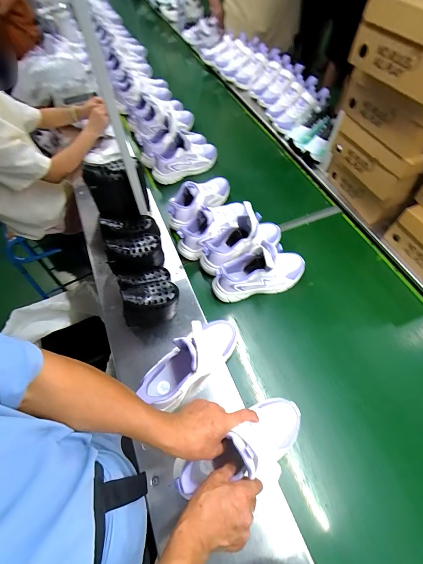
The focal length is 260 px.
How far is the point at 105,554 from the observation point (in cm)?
30.7

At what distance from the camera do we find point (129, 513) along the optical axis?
37.0 cm

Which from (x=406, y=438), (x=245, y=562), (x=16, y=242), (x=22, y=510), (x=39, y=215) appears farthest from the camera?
(x=16, y=242)

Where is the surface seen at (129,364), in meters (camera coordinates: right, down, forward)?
(-0.193, 0.192, 0.609)

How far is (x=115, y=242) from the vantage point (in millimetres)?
624

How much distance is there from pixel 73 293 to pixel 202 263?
29.91 inches

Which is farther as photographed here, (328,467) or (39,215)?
(39,215)

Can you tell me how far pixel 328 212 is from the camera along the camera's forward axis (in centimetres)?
86.1

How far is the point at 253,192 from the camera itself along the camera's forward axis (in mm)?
1177

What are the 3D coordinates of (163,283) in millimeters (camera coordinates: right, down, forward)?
(-105, 4, 574)

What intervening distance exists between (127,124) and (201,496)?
1267 millimetres

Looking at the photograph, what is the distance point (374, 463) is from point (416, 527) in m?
0.122

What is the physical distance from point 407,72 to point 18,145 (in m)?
1.023

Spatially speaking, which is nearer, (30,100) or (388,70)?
(388,70)

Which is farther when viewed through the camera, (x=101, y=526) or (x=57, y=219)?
(x=57, y=219)

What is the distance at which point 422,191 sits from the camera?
0.662 m

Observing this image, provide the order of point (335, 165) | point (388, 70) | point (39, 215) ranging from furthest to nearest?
point (39, 215), point (335, 165), point (388, 70)

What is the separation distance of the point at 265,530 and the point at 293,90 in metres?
1.339

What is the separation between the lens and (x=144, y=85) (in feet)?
3.950

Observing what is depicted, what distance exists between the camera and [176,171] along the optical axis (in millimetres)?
933

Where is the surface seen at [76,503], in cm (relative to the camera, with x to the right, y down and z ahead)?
(-13.3, 21.7, 25.6)

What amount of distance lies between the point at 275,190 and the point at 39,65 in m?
1.399

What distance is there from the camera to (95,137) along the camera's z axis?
39.75 inches
